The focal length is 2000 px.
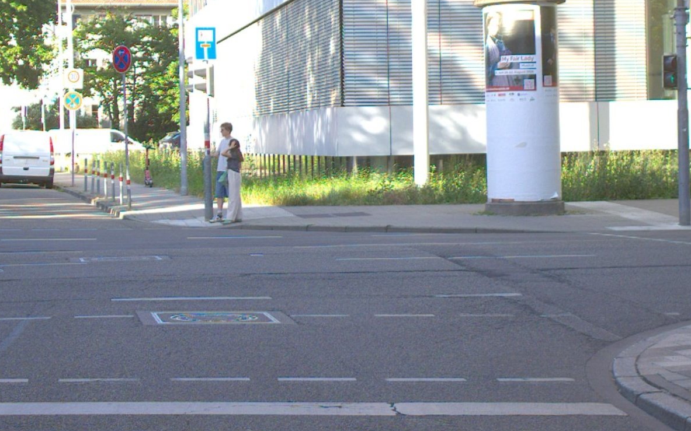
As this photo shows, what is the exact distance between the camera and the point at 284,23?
62.0 meters

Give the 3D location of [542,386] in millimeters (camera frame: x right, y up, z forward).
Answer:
(1240, -1075, 12705)

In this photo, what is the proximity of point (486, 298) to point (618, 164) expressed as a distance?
22408mm

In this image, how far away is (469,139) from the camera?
155 feet

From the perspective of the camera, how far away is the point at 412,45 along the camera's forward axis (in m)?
47.2

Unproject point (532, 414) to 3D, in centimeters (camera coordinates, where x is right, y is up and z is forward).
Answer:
(106, -113, 1145)

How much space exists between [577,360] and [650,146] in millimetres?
34535

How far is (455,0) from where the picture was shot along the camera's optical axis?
155 ft

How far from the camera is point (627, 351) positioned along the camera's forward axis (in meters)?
14.7

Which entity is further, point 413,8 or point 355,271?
point 413,8

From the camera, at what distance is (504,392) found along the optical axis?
487 inches

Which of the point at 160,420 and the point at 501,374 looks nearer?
the point at 160,420

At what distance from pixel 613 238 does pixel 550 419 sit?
17.7 metres

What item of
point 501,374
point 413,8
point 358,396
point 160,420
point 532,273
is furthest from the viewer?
point 413,8

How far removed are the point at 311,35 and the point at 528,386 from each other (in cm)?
4350

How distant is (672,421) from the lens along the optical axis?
1143 centimetres

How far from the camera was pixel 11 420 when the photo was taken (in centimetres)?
1088

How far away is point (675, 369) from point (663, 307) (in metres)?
4.40

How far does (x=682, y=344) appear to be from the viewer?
49.1 feet

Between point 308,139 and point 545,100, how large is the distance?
19518 mm

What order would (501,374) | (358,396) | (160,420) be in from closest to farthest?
(160,420) → (358,396) → (501,374)

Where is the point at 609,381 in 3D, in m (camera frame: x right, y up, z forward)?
(1.70, -1.07, 13.02)
